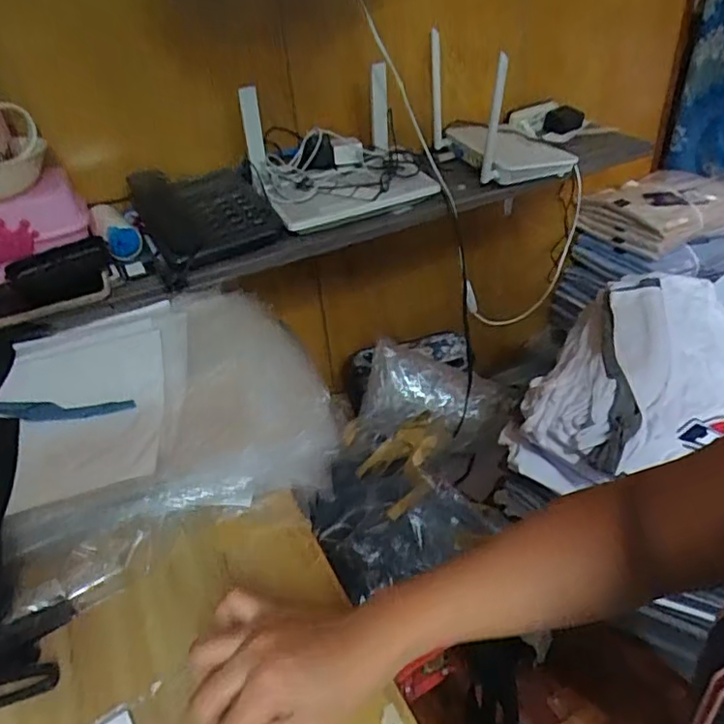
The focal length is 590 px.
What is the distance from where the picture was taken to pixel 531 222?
1.210 metres

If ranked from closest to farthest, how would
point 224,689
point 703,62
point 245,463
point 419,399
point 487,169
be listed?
point 224,689 → point 245,463 → point 487,169 → point 419,399 → point 703,62

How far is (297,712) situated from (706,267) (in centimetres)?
118.2

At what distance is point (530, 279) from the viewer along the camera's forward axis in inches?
50.91

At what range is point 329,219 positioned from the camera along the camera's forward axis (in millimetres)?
775

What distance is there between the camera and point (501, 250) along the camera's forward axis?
1222 mm

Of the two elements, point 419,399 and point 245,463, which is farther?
point 419,399

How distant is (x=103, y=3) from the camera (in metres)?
0.738

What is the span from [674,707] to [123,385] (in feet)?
3.697

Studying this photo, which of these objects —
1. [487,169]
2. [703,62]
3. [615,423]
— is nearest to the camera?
[615,423]

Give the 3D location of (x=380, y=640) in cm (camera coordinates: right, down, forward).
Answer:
(1.1, 15.5, 32.9)

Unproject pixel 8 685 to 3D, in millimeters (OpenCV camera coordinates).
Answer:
(-242, 222, 404)

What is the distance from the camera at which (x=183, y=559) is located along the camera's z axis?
0.464 metres

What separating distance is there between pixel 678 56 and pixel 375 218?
0.830m

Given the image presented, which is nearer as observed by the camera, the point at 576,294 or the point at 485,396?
the point at 485,396

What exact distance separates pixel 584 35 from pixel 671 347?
0.558 metres

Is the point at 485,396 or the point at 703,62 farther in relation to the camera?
the point at 703,62

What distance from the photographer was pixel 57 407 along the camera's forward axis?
0.552m

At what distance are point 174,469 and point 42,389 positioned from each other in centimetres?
19.7

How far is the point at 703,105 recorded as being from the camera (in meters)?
1.234

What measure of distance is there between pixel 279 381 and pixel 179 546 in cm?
17.0

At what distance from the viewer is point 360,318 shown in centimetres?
115.4

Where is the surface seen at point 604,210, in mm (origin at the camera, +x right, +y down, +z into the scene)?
(457, -285, 1110)
